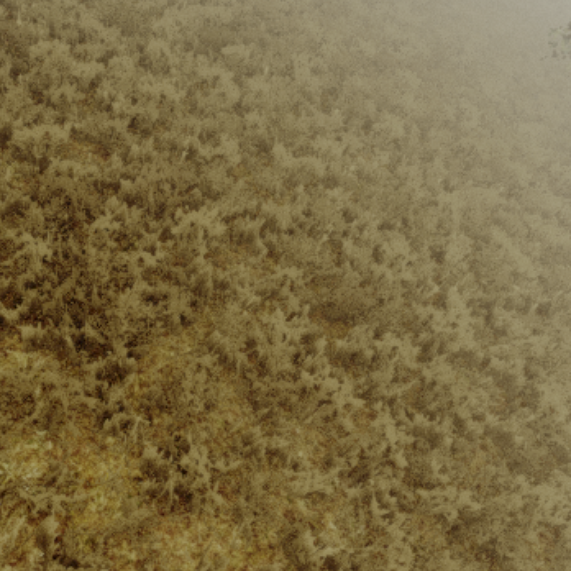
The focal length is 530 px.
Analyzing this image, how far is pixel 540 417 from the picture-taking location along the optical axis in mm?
6465

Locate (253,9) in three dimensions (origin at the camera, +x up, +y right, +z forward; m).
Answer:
(6.09, -0.70, 10.85)

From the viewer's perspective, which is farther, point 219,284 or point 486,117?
point 486,117

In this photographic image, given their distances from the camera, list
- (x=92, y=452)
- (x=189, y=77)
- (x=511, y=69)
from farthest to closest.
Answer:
(x=511, y=69) > (x=189, y=77) > (x=92, y=452)

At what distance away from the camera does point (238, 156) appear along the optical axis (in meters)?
6.57

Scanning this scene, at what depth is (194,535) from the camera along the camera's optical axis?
14.4 ft

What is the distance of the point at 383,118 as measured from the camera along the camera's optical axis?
940cm

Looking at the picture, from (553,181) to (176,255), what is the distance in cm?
871

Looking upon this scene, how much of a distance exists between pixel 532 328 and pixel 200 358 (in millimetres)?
4682

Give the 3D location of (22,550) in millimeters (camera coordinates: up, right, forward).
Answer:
(-1780, -1803, 3908)

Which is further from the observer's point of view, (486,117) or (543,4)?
(543,4)

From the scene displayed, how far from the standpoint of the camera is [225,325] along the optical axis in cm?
525

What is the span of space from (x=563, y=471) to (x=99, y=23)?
852cm

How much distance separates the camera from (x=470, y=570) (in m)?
4.60

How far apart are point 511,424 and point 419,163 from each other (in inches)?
194

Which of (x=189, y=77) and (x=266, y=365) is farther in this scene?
(x=189, y=77)

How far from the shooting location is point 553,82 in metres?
15.2

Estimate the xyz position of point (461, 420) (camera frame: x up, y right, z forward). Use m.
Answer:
(-1.43, 1.93, 5.93)

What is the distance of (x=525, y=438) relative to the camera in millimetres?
5904

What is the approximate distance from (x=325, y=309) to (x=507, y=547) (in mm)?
2823

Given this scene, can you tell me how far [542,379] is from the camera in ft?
21.5

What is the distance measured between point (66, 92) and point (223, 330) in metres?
3.77

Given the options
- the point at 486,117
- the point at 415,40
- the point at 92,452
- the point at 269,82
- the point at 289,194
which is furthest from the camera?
the point at 415,40
